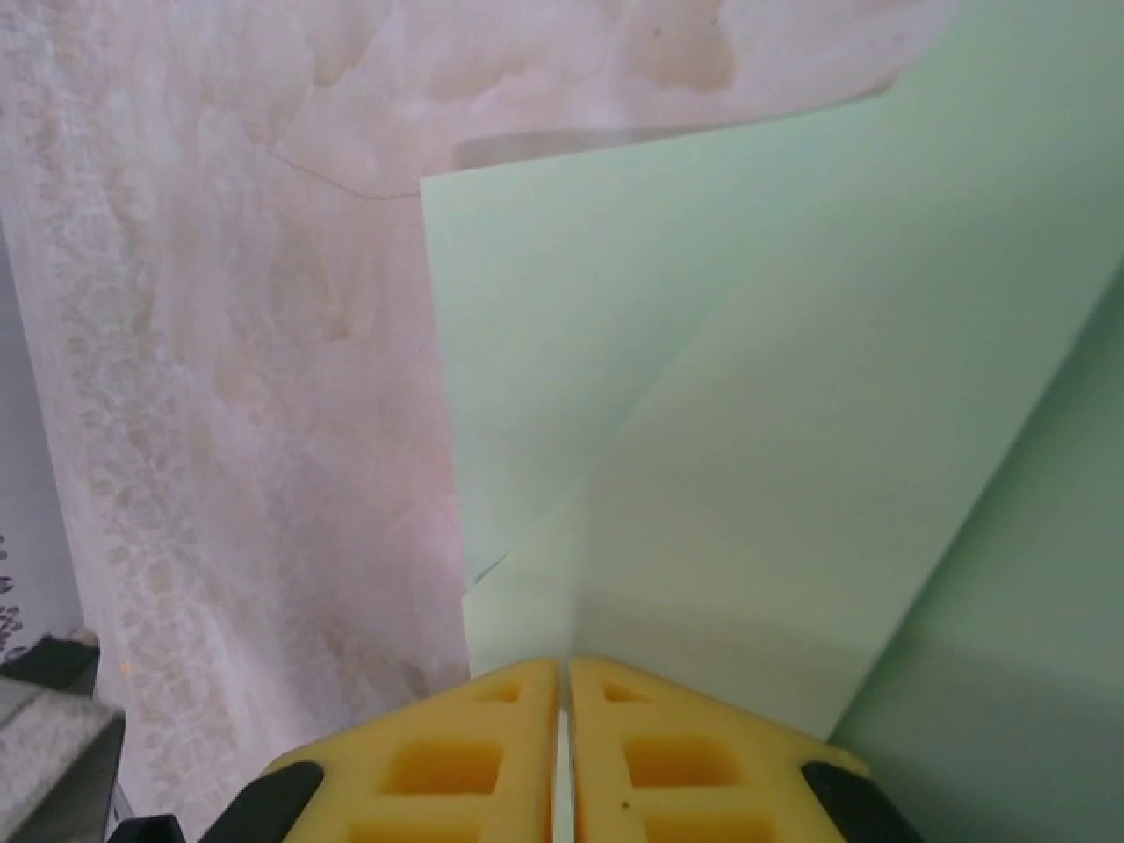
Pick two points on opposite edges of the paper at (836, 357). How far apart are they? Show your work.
Physical size ≈ 3.7 cm
Endpoints: (660, 250), (1001, 457)
Apparent size = √((1001 − 660)² + (457 − 250)²) = 399 px
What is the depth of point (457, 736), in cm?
7.0
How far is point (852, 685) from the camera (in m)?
0.07
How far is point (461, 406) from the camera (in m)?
0.10
